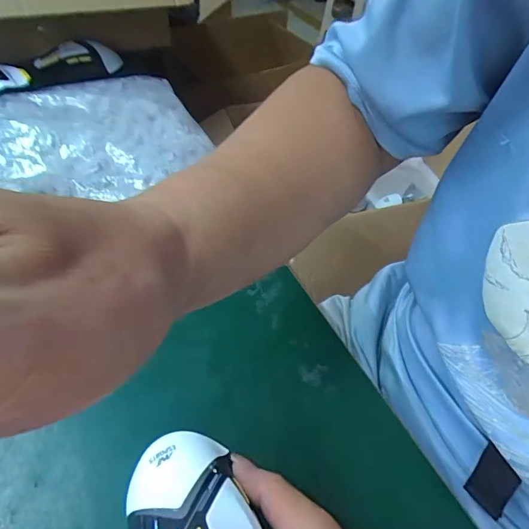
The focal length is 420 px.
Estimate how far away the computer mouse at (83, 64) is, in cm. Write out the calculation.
Edges: (33, 67), (120, 56)
True size ~ 13.7 cm
Apparent size = sqrt((120 - 33)**2 + (67 - 56)**2) = 88 px
Distance = focal length * true size / apparent size = 420 * 13.7 / 88 = 65.4 cm
